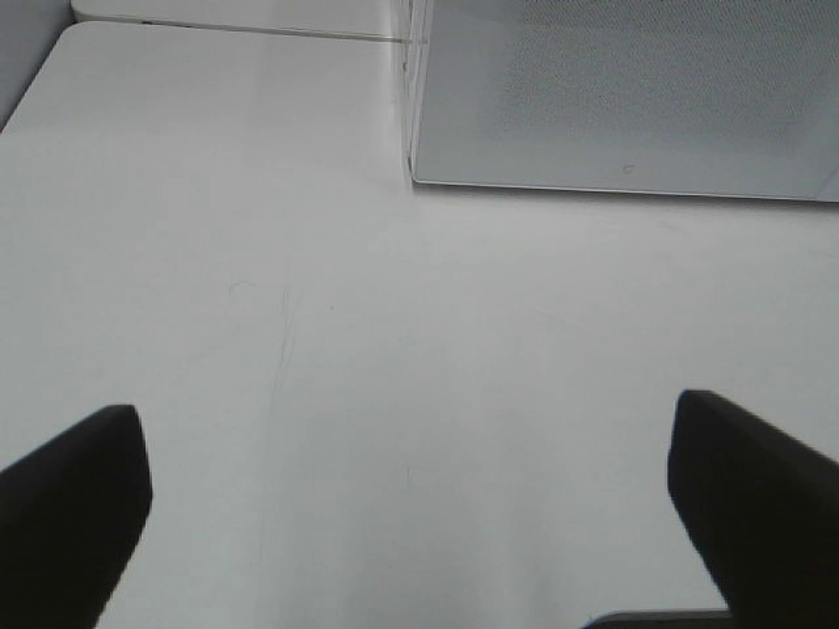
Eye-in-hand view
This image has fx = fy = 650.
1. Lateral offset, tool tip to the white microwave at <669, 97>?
Right: 7.5 inches.
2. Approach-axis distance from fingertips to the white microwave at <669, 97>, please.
15.4 inches.
